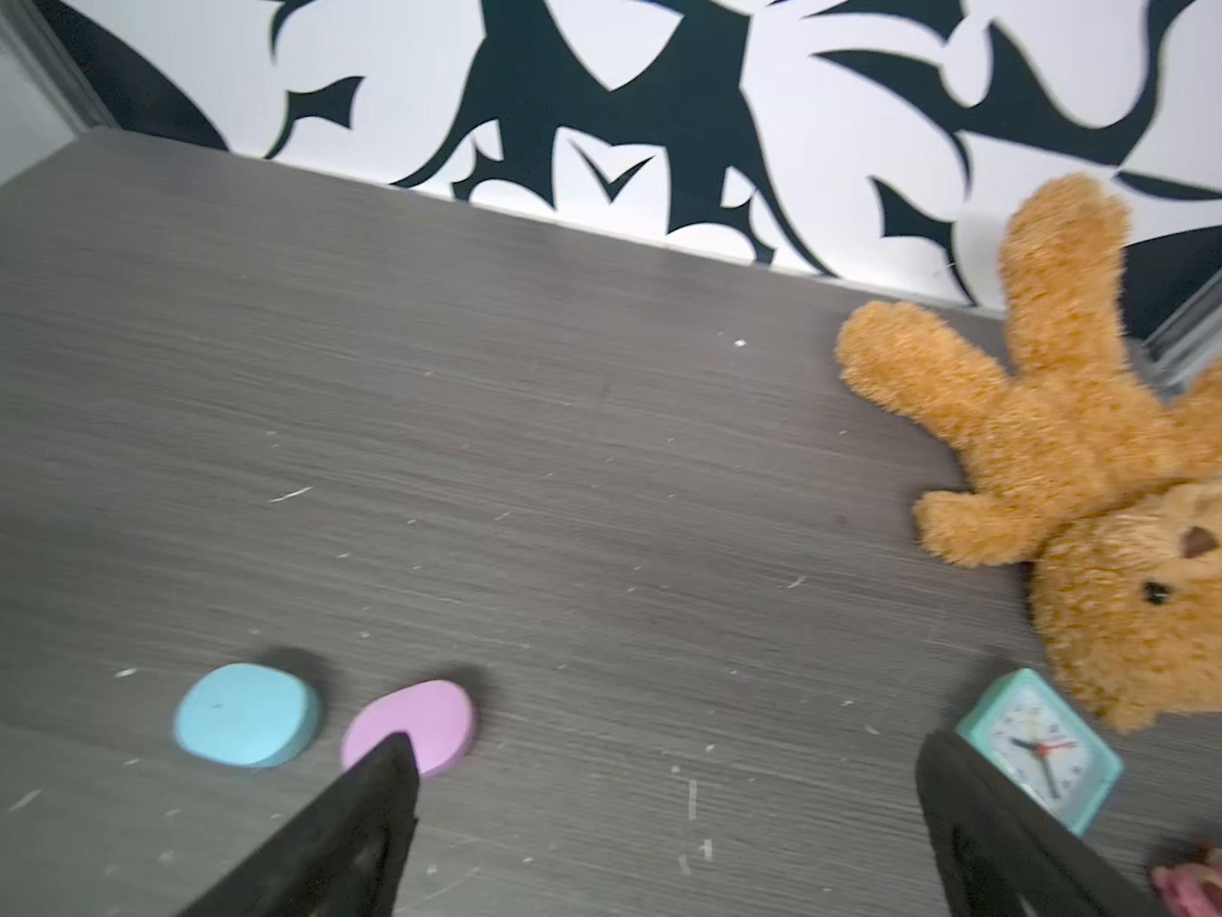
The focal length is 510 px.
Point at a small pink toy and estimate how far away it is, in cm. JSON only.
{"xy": [428, 711], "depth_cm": 26.1}
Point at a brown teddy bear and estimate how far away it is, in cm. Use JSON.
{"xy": [1191, 609], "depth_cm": 26.6}
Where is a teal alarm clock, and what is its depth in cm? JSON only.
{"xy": [1023, 727], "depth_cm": 27.7}
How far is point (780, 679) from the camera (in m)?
0.308
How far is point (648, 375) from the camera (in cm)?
43.1
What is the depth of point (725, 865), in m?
0.258
